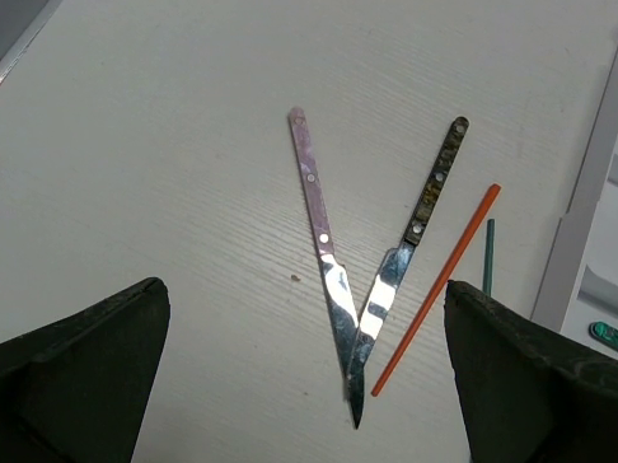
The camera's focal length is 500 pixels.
[INFO] finger-to-orange chopstick gap: 28.8 cm
